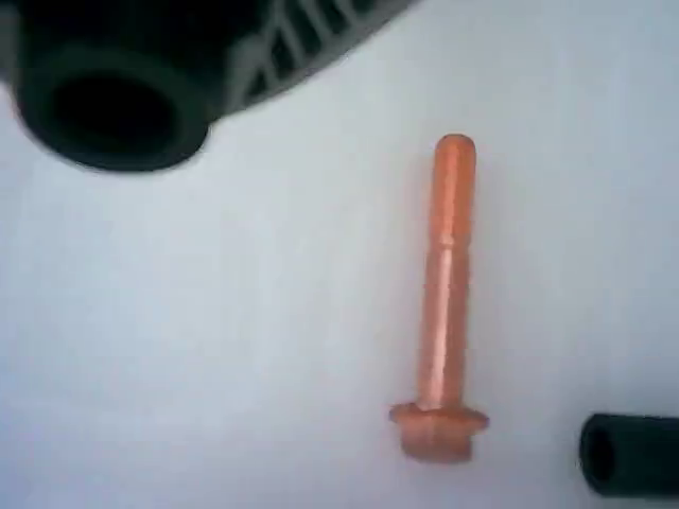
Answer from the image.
How far does the spot at <470, 388> lie from the point of view of this shot?
Answer:
26.0 centimeters
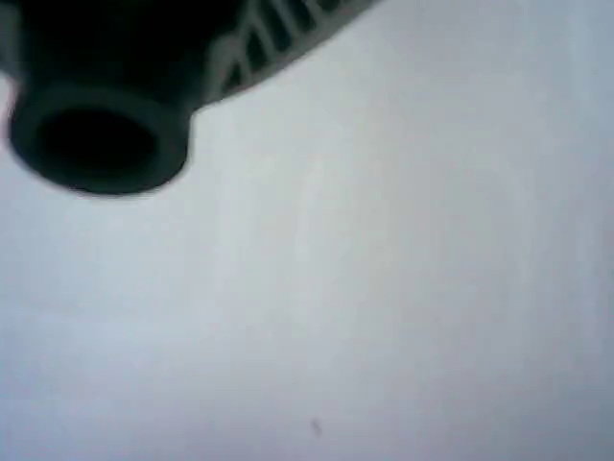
How far does the spot at <611, 100> lie from the point of view of this shot?
Answer:
19.1 centimeters
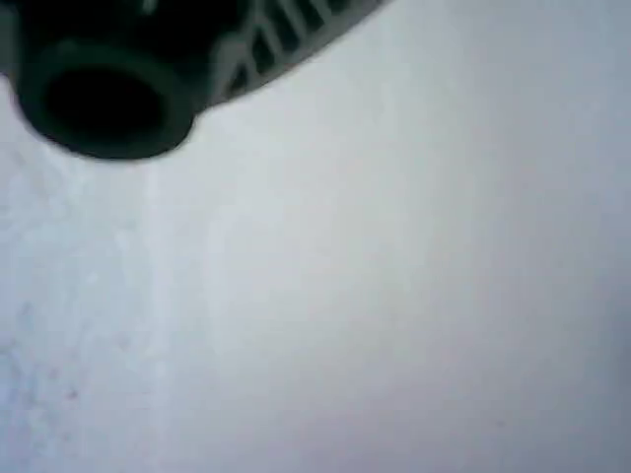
How far does the spot at <520, 454> lie from the point of view of this shot?
Answer:
27.5 centimeters
